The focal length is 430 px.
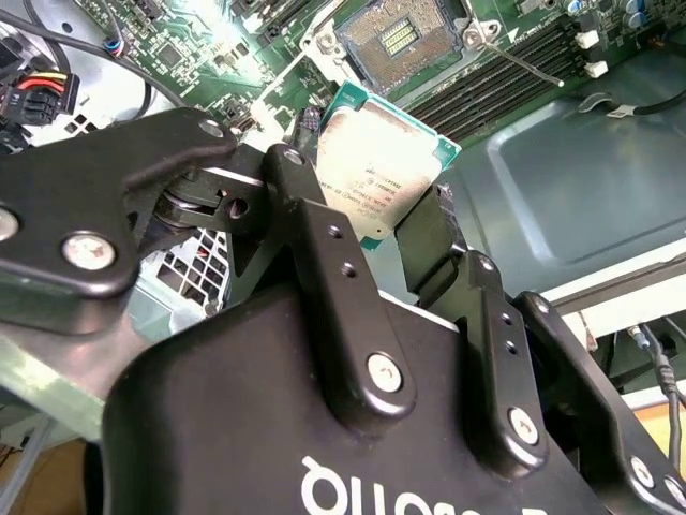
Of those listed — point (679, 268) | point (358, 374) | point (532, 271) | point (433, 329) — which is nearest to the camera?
point (358, 374)

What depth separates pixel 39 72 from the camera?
0.231 metres

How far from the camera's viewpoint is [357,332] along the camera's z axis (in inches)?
2.79

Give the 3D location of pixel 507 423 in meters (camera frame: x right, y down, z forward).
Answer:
(0.029, 0.029, 0.072)

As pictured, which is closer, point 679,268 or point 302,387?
point 302,387

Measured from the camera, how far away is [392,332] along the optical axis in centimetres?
7.6

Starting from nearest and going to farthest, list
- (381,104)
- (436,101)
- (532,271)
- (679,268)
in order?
(381,104) → (679,268) → (532,271) → (436,101)

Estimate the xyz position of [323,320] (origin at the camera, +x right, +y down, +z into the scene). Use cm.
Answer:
(-0.3, 1.1, 7.3)

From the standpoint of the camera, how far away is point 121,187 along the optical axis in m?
0.075

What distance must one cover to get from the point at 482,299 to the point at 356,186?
6.6 centimetres

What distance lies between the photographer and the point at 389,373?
0.222 ft

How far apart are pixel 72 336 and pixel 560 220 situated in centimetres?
22.1

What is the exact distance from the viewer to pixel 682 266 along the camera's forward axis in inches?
6.62

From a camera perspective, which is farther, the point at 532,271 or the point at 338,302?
the point at 532,271

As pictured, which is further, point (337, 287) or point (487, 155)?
point (487, 155)

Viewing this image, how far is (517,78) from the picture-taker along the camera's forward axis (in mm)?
264

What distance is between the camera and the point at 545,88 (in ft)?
0.876

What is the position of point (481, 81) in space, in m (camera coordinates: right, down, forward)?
(0.088, -0.109, 0.264)

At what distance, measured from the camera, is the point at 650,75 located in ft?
0.784

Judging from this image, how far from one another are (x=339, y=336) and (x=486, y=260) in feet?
0.253

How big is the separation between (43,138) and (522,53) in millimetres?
298
